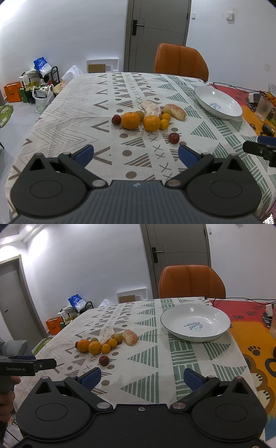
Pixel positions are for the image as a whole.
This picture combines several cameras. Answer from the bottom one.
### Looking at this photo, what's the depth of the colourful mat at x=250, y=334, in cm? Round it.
About 29cm.

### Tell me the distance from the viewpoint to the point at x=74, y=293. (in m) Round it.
About 1.90m.

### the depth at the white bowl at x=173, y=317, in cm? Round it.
About 40cm.

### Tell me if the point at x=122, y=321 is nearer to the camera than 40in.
Yes.

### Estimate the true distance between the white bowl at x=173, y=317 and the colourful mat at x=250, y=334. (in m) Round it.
About 0.26m.

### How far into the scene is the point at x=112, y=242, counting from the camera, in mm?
About 1397mm.

